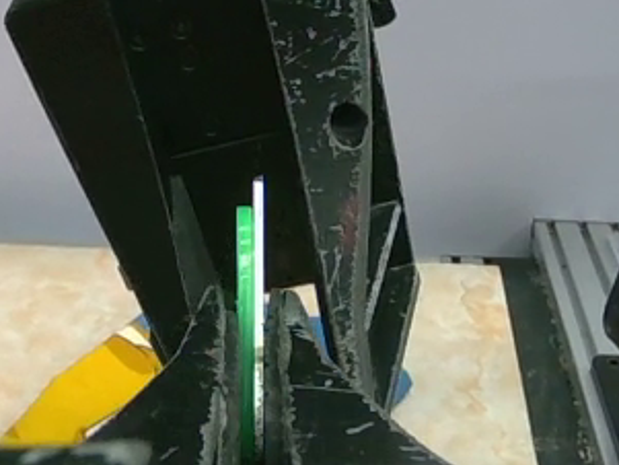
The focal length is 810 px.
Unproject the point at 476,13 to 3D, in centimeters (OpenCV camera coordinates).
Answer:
(14.5, -19.2, 70.8)

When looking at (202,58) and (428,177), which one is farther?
(428,177)

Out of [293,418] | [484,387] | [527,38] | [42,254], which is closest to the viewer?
[293,418]

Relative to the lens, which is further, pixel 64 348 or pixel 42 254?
pixel 42 254

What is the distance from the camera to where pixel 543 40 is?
71.5cm

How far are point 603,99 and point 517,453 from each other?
0.353 meters

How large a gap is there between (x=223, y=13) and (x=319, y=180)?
0.133 ft

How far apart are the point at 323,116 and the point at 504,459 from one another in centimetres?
42.8

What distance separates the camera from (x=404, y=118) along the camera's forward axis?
0.762 metres

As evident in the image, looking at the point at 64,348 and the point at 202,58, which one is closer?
the point at 202,58

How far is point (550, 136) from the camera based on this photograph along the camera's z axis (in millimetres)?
758

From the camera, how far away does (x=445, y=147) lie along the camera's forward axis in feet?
2.534

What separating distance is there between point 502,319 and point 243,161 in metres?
0.523

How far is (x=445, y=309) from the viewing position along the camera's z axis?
682mm

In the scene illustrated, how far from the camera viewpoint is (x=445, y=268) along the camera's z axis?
0.736 m

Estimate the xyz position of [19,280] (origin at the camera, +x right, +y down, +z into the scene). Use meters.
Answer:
(-0.268, 0.044, 0.725)

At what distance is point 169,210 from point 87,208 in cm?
69.6

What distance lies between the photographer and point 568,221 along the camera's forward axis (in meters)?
0.799

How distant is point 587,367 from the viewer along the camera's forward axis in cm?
61.6

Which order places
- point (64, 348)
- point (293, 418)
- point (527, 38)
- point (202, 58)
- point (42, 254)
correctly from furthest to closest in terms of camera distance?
point (42, 254), point (527, 38), point (64, 348), point (202, 58), point (293, 418)

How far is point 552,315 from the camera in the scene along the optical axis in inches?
27.28

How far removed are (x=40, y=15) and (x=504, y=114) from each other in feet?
2.101

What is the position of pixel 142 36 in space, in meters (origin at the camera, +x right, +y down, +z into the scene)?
(-0.035, -0.042, 0.167)
